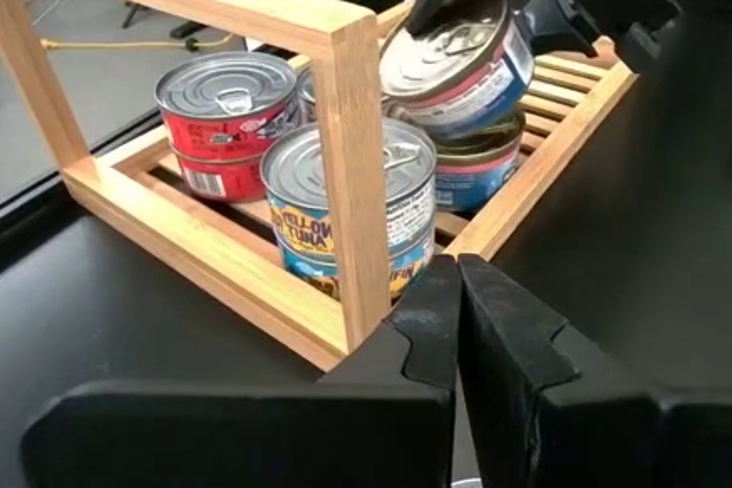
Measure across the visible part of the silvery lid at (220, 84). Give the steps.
Physical size: about 8.2 cm
Edges: (158, 84), (293, 84)
Size in the image = 293 - 158 = 135 px
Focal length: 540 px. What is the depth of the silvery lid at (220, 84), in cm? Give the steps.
Depth = focal length * physical size / size in the image = 540 * 8.2 / 135 = 32.8 cm
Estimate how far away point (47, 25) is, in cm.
276.7
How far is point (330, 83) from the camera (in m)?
0.147
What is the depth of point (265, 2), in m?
0.155
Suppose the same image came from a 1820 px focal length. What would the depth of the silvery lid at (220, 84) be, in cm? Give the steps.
Depth = focal length * physical size / size in the image = 1820 * 8.2 / 135 = 110.5 cm
